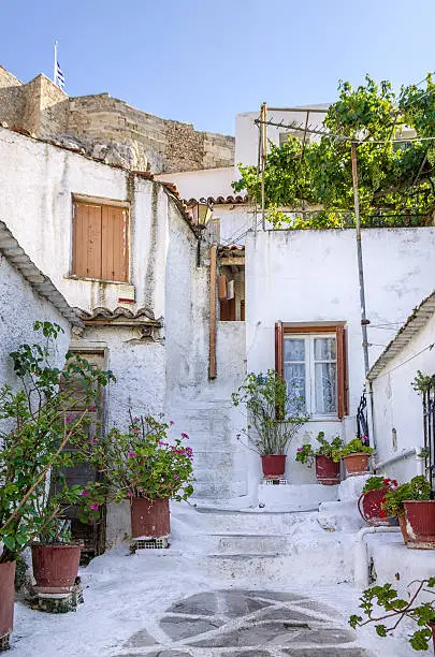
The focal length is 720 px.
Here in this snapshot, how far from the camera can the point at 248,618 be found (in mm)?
5832

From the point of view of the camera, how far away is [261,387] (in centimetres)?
1110

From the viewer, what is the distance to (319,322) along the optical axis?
11.3 m

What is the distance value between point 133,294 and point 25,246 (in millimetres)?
1807

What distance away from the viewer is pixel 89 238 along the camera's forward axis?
11492mm

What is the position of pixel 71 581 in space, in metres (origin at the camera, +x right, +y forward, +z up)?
(-1.23, 6.07, -2.13)

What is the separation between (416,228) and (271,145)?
5.09 metres

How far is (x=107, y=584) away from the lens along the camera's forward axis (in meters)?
7.32

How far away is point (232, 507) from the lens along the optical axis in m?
10.2

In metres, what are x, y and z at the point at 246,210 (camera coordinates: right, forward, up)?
(0.73, 18.28, 2.98)

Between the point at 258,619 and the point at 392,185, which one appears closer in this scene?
the point at 258,619

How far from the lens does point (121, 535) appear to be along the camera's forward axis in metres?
9.91

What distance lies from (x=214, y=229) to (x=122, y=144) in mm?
7087

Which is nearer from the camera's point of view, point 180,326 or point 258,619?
point 258,619

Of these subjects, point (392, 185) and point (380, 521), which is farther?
point (392, 185)

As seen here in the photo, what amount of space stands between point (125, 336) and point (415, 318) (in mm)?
5345

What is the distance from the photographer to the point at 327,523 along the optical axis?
8.59m

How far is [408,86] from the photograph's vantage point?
1312cm

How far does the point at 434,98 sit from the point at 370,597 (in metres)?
10.3

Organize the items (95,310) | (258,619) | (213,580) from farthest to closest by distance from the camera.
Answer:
1. (95,310)
2. (213,580)
3. (258,619)

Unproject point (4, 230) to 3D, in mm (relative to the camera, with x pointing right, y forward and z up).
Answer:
(-1561, 5301, 721)

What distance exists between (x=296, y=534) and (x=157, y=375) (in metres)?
3.47

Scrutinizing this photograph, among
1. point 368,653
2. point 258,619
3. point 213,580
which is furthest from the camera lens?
point 213,580
